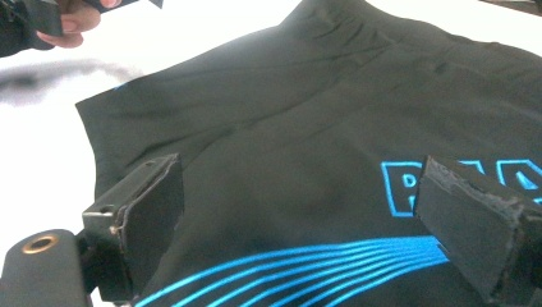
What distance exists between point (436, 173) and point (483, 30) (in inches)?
13.38

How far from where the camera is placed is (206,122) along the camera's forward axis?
0.24 meters

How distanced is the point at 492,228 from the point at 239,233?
130 mm

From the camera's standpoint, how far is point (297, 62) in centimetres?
26.9

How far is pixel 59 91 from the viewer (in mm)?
308

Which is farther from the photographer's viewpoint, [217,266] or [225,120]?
[225,120]

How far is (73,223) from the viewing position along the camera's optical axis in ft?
0.64

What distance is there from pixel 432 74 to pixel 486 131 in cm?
6.4

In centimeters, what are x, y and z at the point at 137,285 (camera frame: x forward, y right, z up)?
(6.6, -3.2, -3.2)

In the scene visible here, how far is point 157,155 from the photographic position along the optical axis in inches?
8.68

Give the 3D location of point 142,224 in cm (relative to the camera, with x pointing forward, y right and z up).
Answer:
(6.8, -3.1, -1.8)

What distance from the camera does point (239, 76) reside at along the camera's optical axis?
0.27 meters

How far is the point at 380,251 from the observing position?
0.498 feet

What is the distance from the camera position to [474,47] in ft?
0.80

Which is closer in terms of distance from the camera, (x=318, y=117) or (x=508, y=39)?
(x=318, y=117)

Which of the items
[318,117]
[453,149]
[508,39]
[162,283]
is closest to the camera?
[162,283]

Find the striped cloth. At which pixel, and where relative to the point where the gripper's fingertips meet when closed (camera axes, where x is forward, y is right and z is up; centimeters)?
(294,147), offset (9.2, 0.9, 1.0)

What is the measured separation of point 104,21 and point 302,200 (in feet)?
1.42
